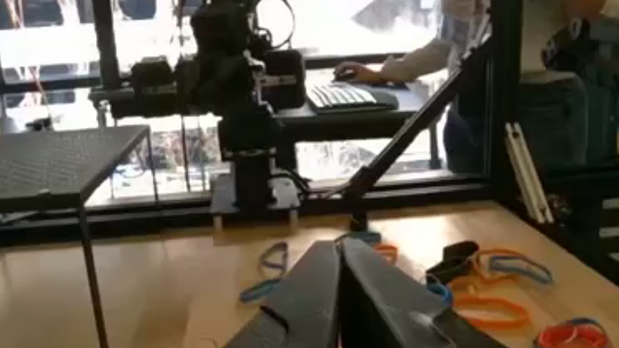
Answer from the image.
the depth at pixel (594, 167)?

0.857 m or so.

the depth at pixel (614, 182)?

0.818 m or so.

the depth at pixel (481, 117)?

0.820 m or so.

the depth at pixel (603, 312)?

0.494 m or so.

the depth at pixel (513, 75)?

0.757 m or so.

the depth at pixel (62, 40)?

3.102 m or so.

